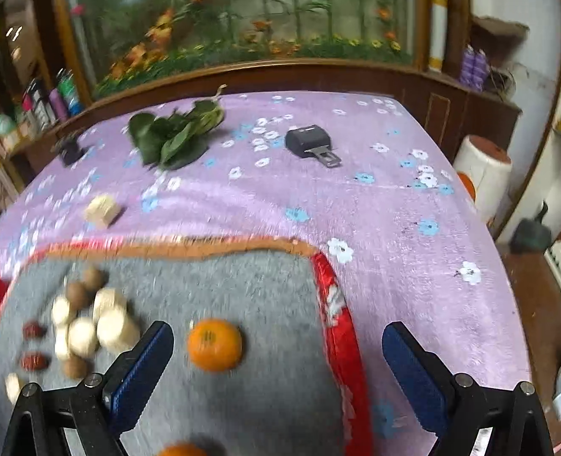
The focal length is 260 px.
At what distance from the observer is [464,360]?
5.31 inches

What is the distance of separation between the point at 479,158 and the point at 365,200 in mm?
966

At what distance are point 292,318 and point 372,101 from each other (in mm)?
485

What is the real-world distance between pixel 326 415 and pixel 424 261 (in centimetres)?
14.8

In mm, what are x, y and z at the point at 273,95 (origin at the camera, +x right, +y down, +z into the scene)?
(-13, -290, 520)

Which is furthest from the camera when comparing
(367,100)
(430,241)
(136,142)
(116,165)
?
(367,100)

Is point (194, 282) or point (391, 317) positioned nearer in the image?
point (391, 317)

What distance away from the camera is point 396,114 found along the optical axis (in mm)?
427

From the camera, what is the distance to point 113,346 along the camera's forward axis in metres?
0.142

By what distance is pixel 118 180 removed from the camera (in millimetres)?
345

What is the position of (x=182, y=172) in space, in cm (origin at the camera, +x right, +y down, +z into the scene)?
(-13.1, -7.6, 33.0)

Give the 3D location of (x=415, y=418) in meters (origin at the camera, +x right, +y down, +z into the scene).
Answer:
(0.086, 0.116, 0.114)

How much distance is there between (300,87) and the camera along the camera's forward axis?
3.663 ft

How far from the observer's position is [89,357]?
14.9cm

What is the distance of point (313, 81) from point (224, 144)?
942 millimetres

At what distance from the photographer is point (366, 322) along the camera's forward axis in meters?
0.170

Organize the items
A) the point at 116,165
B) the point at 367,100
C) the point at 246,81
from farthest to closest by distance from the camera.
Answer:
the point at 246,81 → the point at 367,100 → the point at 116,165

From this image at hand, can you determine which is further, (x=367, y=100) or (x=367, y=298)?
(x=367, y=100)

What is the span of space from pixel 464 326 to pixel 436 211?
0.128 m

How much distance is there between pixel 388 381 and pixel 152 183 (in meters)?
0.343

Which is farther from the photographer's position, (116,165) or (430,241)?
(116,165)

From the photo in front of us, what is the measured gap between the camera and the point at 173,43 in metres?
0.997

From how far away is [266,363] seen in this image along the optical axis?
0.151 meters
